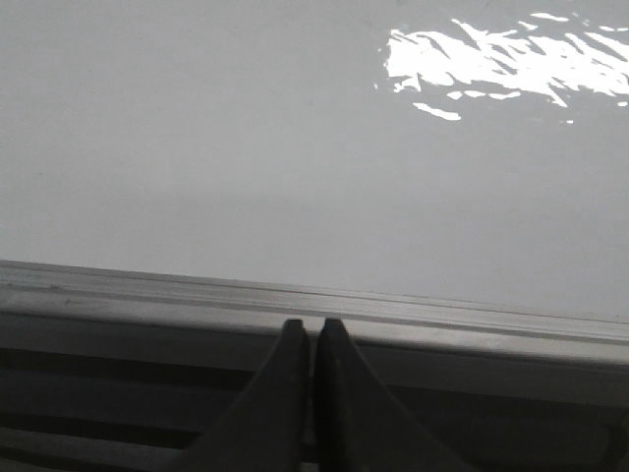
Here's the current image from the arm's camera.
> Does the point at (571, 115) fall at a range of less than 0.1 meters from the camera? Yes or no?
no
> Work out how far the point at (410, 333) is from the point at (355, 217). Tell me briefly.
The distance separating the point at (410, 333) and the point at (355, 217) is roughly 0.05 meters.
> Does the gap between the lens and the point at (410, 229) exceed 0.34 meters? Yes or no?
no
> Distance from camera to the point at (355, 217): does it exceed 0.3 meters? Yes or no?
no
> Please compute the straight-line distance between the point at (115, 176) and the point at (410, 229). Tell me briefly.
Measured in 3D, the distance from the point at (115, 176) to the point at (410, 229) is 0.12 meters.
